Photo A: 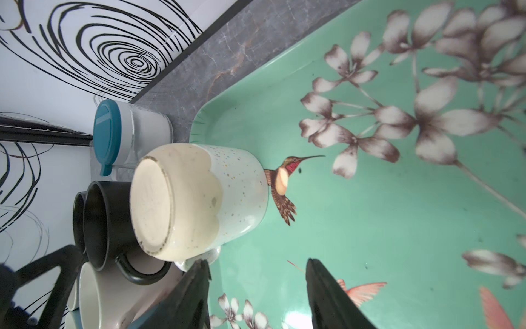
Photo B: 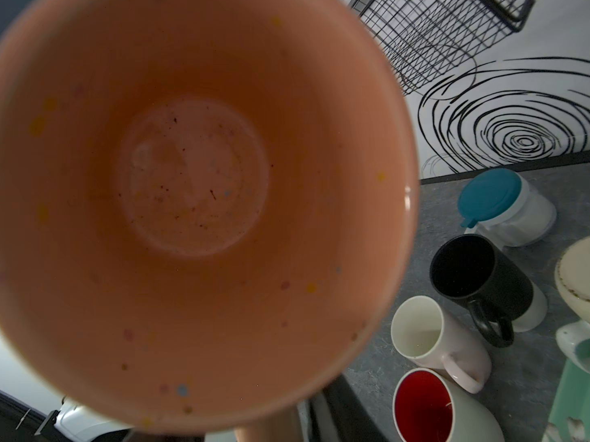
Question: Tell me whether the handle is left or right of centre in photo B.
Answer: right

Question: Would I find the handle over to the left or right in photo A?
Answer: left

